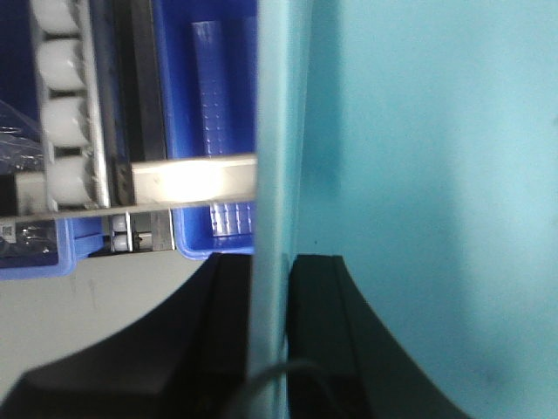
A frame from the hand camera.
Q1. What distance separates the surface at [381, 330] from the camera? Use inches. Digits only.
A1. 3.3

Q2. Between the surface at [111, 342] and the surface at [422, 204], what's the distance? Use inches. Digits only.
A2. 5.5

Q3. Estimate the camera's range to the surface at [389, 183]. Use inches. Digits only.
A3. 7.0

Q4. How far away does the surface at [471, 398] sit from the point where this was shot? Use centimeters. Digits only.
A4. 18.4

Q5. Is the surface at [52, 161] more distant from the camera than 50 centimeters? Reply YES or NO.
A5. NO

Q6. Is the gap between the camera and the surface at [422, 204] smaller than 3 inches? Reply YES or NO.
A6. NO

